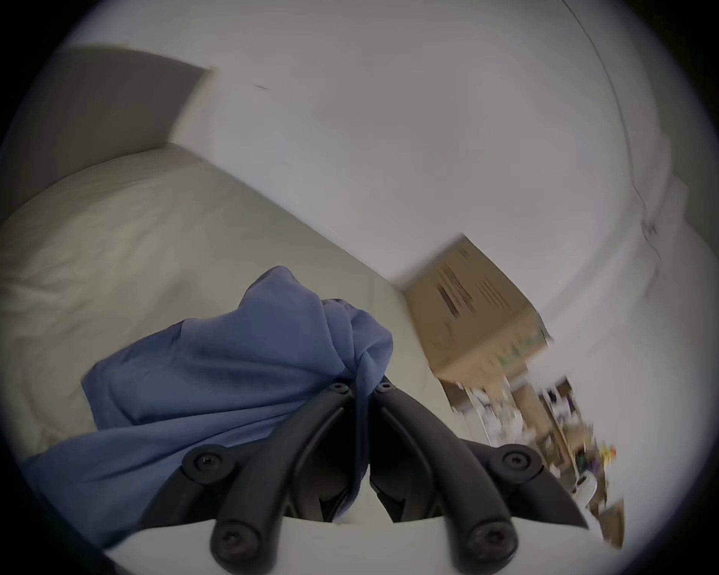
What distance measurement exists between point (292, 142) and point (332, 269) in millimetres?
566

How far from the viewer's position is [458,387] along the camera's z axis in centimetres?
91.9

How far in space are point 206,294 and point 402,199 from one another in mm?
894

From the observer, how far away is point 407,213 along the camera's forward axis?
1008 mm

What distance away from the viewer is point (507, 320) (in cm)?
69.8

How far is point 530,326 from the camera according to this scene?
28.30 inches

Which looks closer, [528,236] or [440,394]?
[440,394]

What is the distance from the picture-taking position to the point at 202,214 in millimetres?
502

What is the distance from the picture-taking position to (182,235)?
40.6 cm

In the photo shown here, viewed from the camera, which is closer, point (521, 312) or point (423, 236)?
point (521, 312)

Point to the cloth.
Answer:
[232,360]

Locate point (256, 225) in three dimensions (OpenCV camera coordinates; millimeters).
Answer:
(-353, -213, 670)

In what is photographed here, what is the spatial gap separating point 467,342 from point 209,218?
1.015m

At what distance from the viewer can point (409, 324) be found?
101.7 cm

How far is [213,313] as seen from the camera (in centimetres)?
36.2

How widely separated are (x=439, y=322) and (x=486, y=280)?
0.294m

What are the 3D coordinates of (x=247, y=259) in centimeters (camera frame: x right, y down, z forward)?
(-30.3, -7.6, 53.3)

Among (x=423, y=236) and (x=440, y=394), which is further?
(x=423, y=236)
